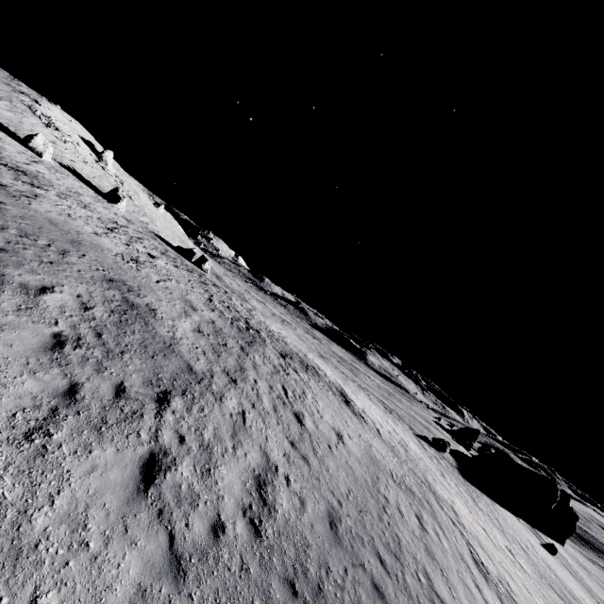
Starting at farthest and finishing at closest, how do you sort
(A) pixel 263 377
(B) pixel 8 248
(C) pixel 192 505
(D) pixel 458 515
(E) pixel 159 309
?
(D) pixel 458 515
(A) pixel 263 377
(E) pixel 159 309
(B) pixel 8 248
(C) pixel 192 505

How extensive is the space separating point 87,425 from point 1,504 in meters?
1.97

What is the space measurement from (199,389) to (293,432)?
174 inches

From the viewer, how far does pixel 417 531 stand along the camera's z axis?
12531mm

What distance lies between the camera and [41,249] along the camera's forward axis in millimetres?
11047

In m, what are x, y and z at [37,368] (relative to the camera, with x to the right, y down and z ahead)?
(-5.87, 1.48, 6.70)

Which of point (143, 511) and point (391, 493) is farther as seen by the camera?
point (391, 493)

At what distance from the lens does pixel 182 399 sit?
909cm

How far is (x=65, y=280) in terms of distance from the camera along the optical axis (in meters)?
10.2

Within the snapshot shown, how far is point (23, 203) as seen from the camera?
1398cm

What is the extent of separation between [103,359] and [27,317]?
201 centimetres

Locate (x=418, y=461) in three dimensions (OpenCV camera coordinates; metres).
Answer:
(9.27, 12.65, 24.02)

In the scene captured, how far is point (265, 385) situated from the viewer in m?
14.4

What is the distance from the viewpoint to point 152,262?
826 inches

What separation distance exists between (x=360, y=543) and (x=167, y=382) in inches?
303

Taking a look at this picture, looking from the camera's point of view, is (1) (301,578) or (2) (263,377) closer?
(1) (301,578)

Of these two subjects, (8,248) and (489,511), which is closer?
(8,248)

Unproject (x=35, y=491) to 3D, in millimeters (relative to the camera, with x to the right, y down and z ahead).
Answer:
(-4297, 3050, 4867)

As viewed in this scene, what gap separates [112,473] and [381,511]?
33.3ft

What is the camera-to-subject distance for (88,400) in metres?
6.92

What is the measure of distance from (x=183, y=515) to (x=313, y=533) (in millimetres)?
3890

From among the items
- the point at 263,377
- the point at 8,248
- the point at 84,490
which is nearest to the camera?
the point at 84,490

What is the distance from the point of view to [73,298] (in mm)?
9672
